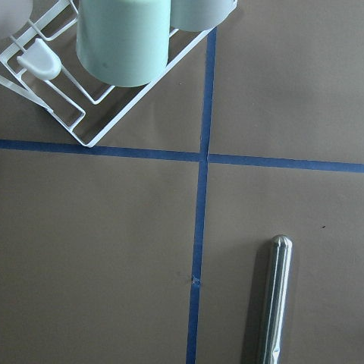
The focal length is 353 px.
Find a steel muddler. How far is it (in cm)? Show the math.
Pixel: (272, 300)
Endpoints: (265, 298), (286, 301)
Span in pixels = sqrt((286 - 265)**2 + (301 - 298)**2) = 21 px
Real span ~ 2.2 cm
Depth = focal length * real span / span in pixels = 353 * 2.2 / 21 = 37.0 cm
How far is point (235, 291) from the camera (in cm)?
37.9
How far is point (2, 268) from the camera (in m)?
0.369
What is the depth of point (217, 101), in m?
0.382
